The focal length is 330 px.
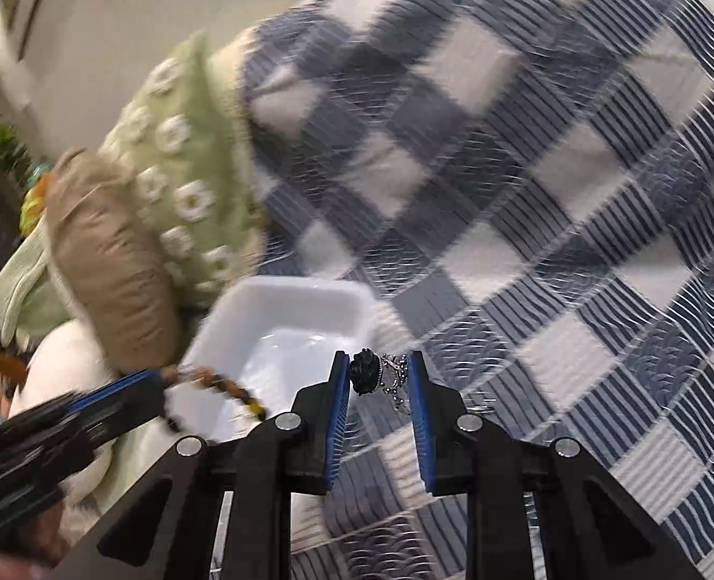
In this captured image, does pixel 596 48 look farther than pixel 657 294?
No

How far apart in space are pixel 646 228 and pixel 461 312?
0.215 m

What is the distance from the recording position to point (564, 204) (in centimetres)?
26.1

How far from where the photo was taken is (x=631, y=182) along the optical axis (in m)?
0.210

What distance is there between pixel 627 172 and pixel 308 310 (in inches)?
14.14

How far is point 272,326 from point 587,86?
0.433 m

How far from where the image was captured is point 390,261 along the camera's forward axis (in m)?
0.394

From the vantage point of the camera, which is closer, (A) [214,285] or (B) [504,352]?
(B) [504,352]

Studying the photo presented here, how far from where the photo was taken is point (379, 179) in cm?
33.5

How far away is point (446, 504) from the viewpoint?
0.704ft

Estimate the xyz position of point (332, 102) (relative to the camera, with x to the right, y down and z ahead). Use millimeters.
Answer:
(-28, -192, 299)

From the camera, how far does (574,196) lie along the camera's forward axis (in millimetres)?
251

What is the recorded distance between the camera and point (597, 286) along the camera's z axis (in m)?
0.270

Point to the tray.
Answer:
(282, 305)

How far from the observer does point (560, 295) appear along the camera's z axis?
28.6 centimetres

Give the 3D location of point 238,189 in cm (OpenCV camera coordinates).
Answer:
(-15.1, -12.5, 38.2)

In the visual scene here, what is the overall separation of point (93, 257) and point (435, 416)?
0.370m

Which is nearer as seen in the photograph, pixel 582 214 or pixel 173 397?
pixel 582 214
